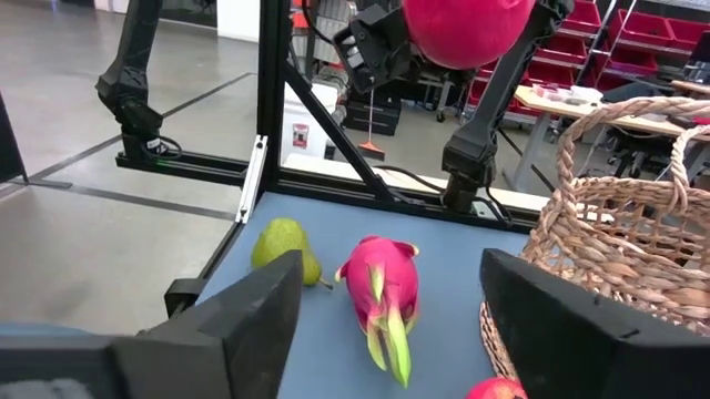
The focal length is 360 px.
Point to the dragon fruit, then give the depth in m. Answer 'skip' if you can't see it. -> (382, 290), 0.378 m
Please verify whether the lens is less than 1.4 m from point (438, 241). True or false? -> True.
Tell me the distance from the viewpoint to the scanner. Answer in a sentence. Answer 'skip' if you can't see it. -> skip
